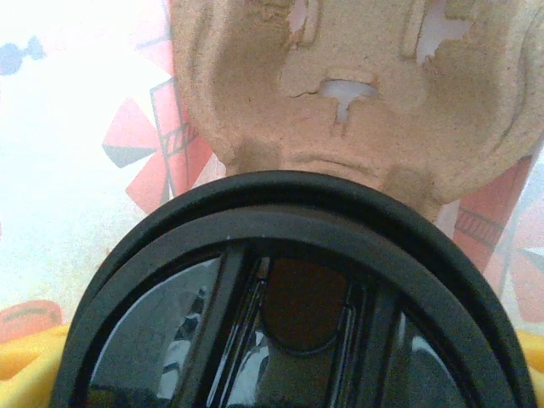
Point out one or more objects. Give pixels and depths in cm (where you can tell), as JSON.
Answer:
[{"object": "pulp carrier", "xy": [357, 102]}, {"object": "takeout coffee", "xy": [280, 323], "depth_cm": 6.7}]

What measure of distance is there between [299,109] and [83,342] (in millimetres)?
95

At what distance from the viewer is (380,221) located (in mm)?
64

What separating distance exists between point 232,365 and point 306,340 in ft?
0.050

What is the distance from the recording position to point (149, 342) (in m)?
0.064

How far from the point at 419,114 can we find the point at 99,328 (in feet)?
0.358

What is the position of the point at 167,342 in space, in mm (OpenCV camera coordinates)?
(-19, 27, 64)

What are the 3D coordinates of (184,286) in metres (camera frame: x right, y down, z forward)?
(-0.016, 0.016, 0.064)

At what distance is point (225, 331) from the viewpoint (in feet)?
0.200

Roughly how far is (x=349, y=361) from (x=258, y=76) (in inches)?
3.72

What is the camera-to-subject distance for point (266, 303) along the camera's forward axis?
67mm

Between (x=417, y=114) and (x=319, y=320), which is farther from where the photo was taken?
(x=417, y=114)

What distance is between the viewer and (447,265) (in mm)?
62

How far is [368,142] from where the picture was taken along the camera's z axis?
4.52 inches

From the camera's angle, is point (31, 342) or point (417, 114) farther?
point (417, 114)

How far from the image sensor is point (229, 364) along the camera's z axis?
63 millimetres

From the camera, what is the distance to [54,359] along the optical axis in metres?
0.067
